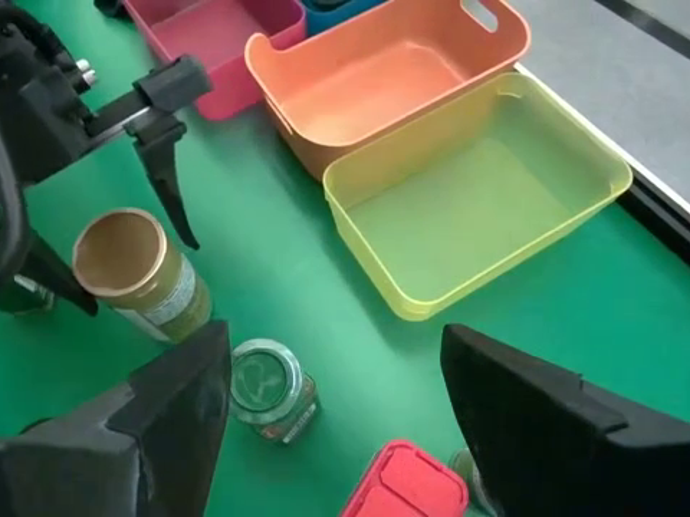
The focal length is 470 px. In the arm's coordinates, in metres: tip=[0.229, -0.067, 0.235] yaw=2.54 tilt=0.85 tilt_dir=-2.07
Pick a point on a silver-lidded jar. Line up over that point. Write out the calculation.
Silver-lidded jar: at (265, 381)
Going straight down, the gripper lands at: (350, 451)
Offset right in the picture ≈ -0.041 m
Offset up in the picture ≈ 0.023 m
Picture right, in the arm's axes = (cos(yaw), sin(yaw)) = (cos(2.54), sin(2.54)) = (-0.824, 0.566)
Picture up, in the arm's axes = (-sin(yaw), cos(yaw)) = (-0.566, -0.824)
Move = offset right × picture right + offset up × picture up = -0.041 × (-0.824, 0.566) + 0.023 × (-0.566, -0.824) = (0.021, -0.042) m
New position = tip + move = (0.229, -0.067) + (0.021, -0.042) = (0.250, -0.109) m
Distance to move = √(0.021² + (-0.042)²) = 0.047 m
Lined up already (within 0.02 m)? 0.047 ≥ 0.02, so no
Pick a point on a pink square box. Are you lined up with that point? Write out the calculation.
Pink square box: at (406, 486)
Going straight down, the gripper lands at: (350, 451)
Offset right in the picture ≈ 0.027 m
Offset up in the picture ≈ -0.025 m
Picture right, in the arm's axes = (cos(yaw), sin(yaw)) = (cos(2.54), sin(2.54)) = (-0.824, 0.566)
Picture up, in the arm's axes = (-sin(yaw), cos(yaw)) = (-0.566, -0.824)
Move = offset right × picture right + offset up × picture up = 0.027 × (-0.824, 0.566) + (-0.025) × (-0.566, -0.824) = (-0.008, 0.036) m
New position = tip + move = (0.229, -0.067) + (-0.008, 0.036) = (0.221, -0.031) m
Distance to move = √((-0.008)² + 0.036²) = 0.037 m
Lined up (within 0.02 m)? 0.037 ≥ 0.02, so no
